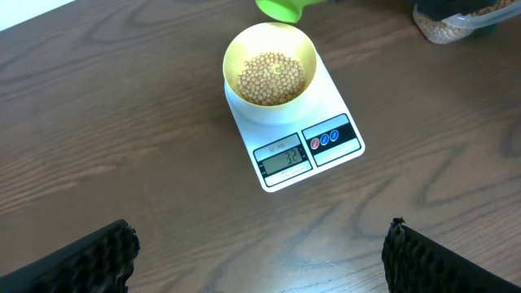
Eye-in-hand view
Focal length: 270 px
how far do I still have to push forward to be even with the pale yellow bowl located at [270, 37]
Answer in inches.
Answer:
Around 12in
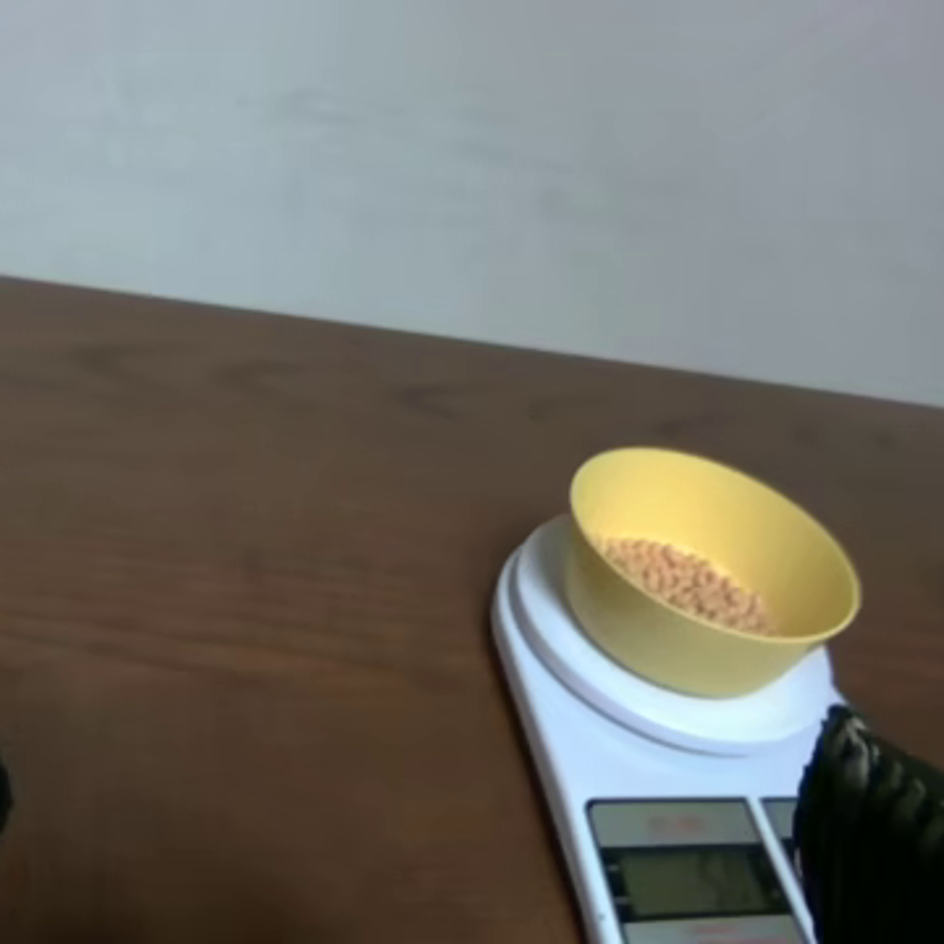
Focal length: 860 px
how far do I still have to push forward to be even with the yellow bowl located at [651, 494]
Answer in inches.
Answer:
Around 11in
